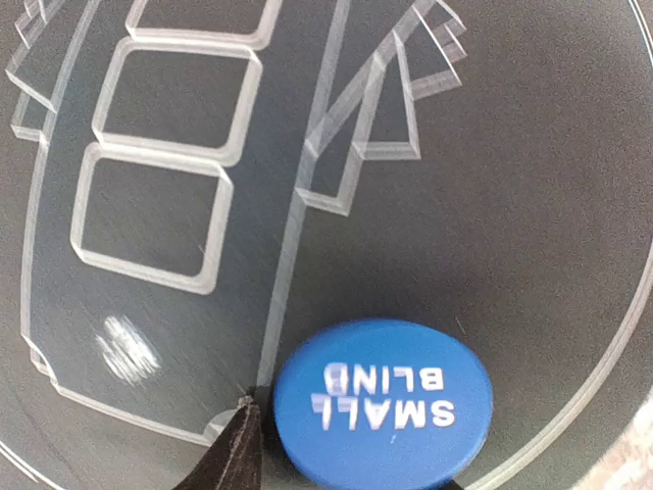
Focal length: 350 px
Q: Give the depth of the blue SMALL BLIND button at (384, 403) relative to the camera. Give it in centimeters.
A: 6.9 cm
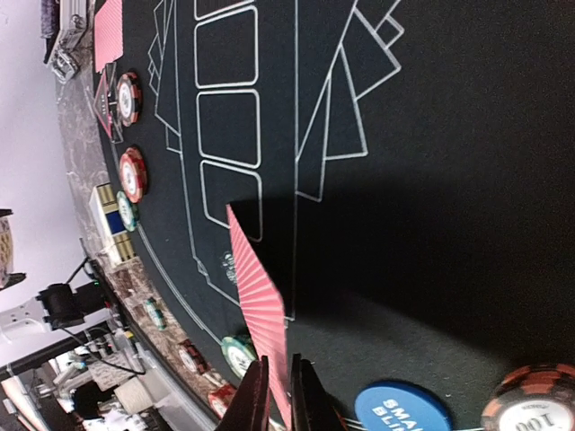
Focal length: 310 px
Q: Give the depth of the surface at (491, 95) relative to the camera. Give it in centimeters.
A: 6.0 cm
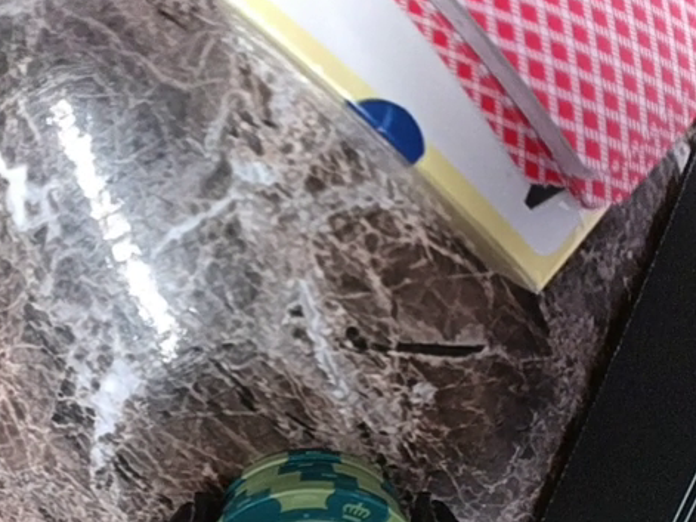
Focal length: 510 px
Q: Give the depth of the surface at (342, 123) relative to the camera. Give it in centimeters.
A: 7.7 cm
